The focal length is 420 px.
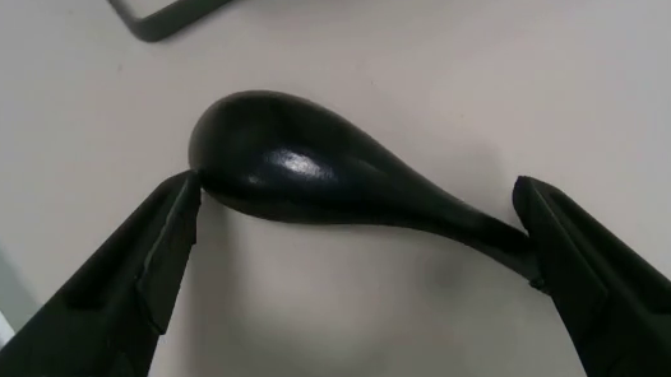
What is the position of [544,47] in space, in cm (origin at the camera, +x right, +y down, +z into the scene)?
(9.3, -6.3, 18.7)

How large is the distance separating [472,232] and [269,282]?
7.0 cm

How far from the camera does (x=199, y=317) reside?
140mm

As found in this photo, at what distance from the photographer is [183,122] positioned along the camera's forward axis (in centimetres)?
15.3

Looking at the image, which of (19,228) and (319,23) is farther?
(319,23)

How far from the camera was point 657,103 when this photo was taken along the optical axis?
0.627ft

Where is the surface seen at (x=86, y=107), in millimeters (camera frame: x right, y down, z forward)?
(-90, -29, 148)

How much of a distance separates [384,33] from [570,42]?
0.287ft

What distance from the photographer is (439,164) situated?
0.166 meters

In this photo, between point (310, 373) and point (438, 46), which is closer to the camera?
point (310, 373)

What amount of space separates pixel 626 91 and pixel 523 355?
0.420 feet

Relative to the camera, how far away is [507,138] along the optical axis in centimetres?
17.4

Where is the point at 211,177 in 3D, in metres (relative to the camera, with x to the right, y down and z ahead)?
(-0.039, -0.003, 0.130)

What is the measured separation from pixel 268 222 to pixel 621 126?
0.159m

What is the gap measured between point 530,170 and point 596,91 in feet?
0.173

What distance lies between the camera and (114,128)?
0.148 meters

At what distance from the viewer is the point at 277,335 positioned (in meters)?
0.142

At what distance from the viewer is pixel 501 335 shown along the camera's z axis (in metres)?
0.155

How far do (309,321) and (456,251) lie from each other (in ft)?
0.200

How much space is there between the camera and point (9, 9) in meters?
0.152
